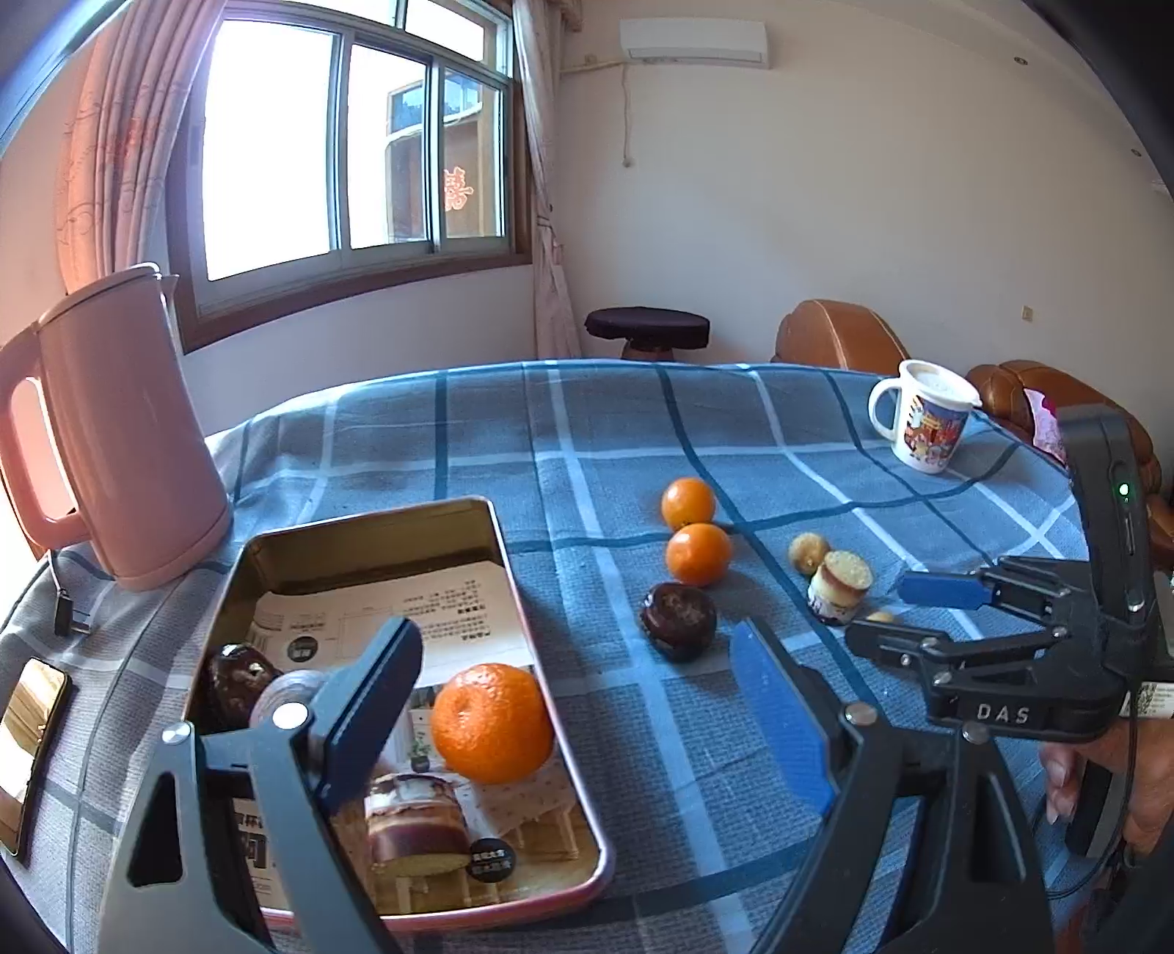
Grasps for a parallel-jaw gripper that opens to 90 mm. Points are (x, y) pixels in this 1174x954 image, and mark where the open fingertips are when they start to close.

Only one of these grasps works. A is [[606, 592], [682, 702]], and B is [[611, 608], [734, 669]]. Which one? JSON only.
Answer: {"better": "B", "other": "slips"}

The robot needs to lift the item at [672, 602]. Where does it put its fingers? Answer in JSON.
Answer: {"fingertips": [[619, 618], [734, 642]]}

